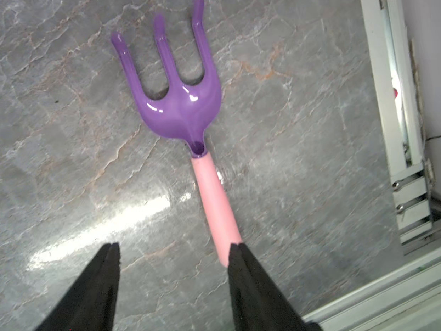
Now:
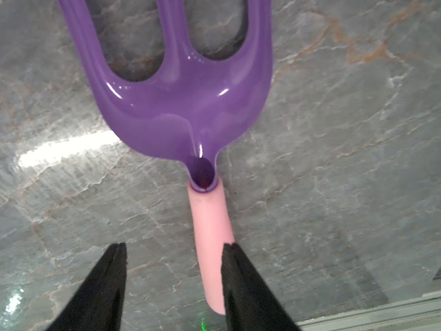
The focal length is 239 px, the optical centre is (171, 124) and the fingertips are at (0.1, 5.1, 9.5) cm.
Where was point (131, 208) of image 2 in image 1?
[159, 189]
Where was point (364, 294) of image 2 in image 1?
[353, 264]
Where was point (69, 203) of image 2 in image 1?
[121, 189]
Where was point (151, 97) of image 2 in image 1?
[165, 108]
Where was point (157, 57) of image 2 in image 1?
[165, 89]
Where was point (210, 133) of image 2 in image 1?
[197, 123]
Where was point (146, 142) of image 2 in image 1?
[164, 131]
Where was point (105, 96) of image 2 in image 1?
[143, 110]
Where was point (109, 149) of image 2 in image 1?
[144, 145]
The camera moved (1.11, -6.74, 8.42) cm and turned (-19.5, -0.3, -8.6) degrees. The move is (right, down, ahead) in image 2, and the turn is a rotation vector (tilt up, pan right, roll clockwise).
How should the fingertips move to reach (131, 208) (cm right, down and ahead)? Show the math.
In image 1: (159, 189)
Lens distortion: small
Corrected for the turn = (159, 189) rotated by (19.5, 0.3, 8.6) degrees = (157, 104)
Shift in y = 104 - 208 = -104 px
Pixels from centre = 104 - 124 = -20 px
Depth = (focal length * move down - pixels from centre * move ahead) / shift = (239 * (-6.74) - (-20) * 8.42) / (-104) = (-1610.86 - (-168.4)) / (-104) = -1442.46 / (-104) = 13.9 cm
Right of the camera ≈ -2.3 cm
Down from the camera ≈ 4.6 cm
Offset = (right, down, depth) - fingertips = (-2.3, 4.6, 13.9) - (0.1, 5.1, 9.5) = (-2.4, -0.5, 4.4) cm
Between the fingers? no
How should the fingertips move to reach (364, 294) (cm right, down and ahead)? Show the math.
In image 1: (353, 264)
Lens distortion: small
Corrected for the turn = (353, 264) rotated by (19.5, 0.3, 8.6) degrees = (316, 192)
Shift in y = 192 - 294 = -102 px
Pixels from centre = 192 - 124 = 68 px
Depth = (focal length * move down - pixels from centre * move ahead) / shift = (239 * (-6.74) - 68 * 8.42) / (-102) = (-1610.86 - 572.56) / (-102) = -2183.42 / (-102) = 21.4 cm
Right of the camera ≈ 17.3 cm
Down from the camera ≈ 14.3 cm
Offset = (right, down, depth) - fingertips = (17.3, 14.3, 21.4) - (0.1, 5.1, 9.5) = (17.2, 9.2, 11.9) cm
Between the fingers? no
